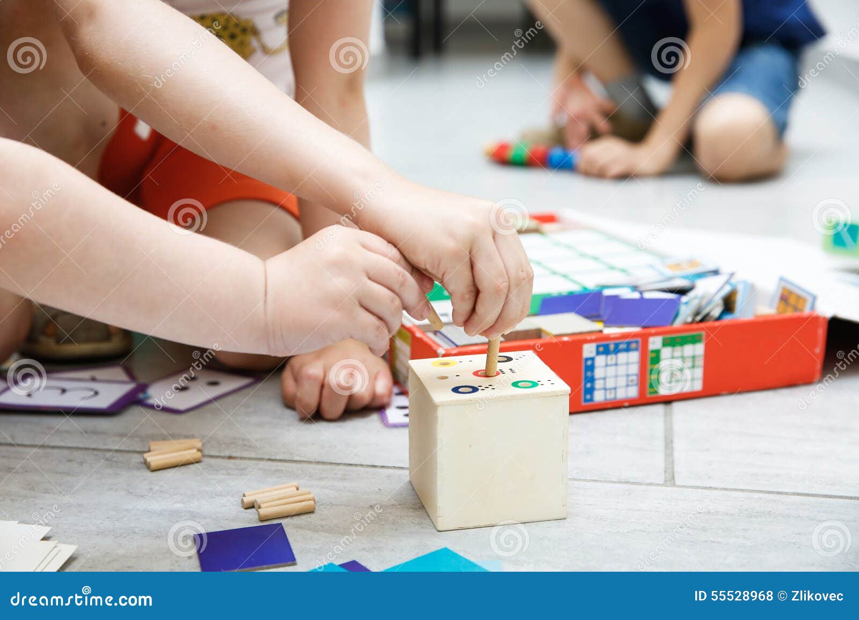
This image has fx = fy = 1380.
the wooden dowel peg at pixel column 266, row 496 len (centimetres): 3.3
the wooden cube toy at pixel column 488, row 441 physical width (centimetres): 9.2
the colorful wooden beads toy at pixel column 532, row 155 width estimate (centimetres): 2.5
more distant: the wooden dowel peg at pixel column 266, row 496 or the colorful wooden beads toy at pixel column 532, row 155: colorful wooden beads toy
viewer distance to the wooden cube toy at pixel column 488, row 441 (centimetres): 75.4
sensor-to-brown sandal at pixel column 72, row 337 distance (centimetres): 99.2
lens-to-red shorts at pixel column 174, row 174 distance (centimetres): 99.7
